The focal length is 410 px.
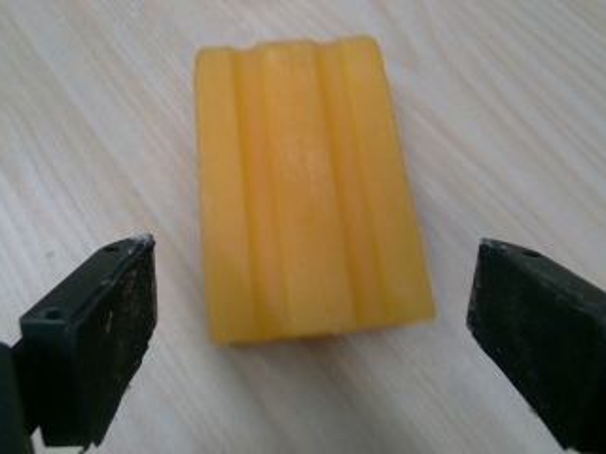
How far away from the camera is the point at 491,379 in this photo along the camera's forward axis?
0.158 meters

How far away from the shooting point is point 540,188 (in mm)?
179

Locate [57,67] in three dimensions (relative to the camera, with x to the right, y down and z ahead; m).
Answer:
(-0.111, -0.072, 0.176)

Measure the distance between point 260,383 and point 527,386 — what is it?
3.73 inches

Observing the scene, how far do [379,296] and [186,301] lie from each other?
2.86 inches

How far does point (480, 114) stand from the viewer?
186 mm

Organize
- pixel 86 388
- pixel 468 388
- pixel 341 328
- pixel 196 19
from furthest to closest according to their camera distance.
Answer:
pixel 196 19 → pixel 468 388 → pixel 341 328 → pixel 86 388

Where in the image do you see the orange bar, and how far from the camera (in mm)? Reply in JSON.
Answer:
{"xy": [305, 190], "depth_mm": 137}

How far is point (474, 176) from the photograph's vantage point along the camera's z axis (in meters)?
0.178

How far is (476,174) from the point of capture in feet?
0.585

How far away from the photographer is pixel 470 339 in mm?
161

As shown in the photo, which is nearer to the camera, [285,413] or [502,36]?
[285,413]

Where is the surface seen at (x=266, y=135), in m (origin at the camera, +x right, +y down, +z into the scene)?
(-0.013, -0.031, 0.141)

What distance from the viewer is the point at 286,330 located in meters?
0.128

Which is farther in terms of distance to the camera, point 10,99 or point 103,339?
point 10,99

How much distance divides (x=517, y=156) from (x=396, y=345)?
9.7 centimetres

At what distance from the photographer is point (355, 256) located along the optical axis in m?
0.134

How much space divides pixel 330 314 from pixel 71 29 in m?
0.175
